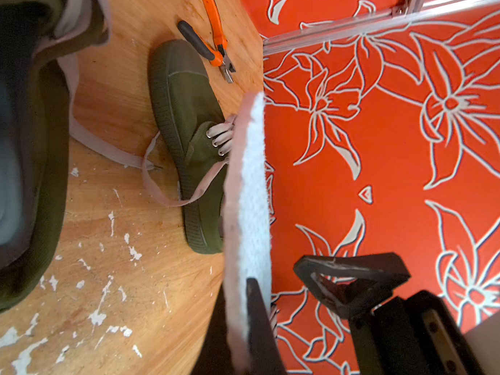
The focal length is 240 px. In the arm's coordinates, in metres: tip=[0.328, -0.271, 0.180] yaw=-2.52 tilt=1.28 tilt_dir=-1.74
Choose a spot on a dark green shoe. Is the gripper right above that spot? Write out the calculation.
Dark green shoe: pixel (195, 128)
Spot straight below the gripper: (5, 266)
Error right in the picture ~ 0.123 m
Error up in the picture ~ 0.122 m
Picture right, in the arm's axes = (cos(yaw), sin(yaw)) = (cos(-2.52), sin(-2.52)) = (-0.813, -0.582)
Picture up, in the arm's axes = (-sin(yaw), cos(yaw)) = (0.582, -0.813)
Move = error right * picture right + error up * picture up = 0.123 * (-0.813, -0.582) + 0.122 * (0.582, -0.813) = (-0.029, -0.171) m
Goal = tip + move = (0.328, -0.271) + (-0.029, -0.171) = (0.299, -0.442) m
Length of the move = sqrt((-0.029)**2 + (-0.171)**2) = 0.173 m
Lined up (within 0.02 m)? 0.173 >= 0.02, so no
